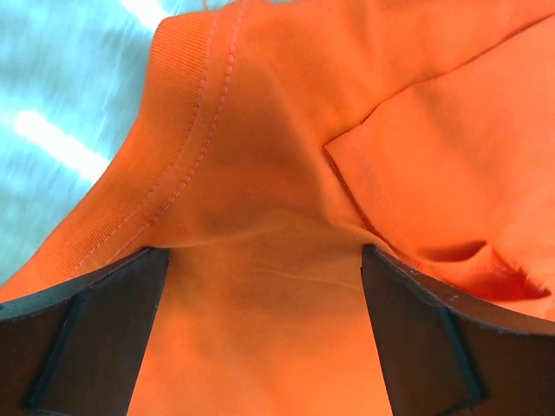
jaw tip to the orange cloth seen at x=309, y=130 distance (centimeters): 6
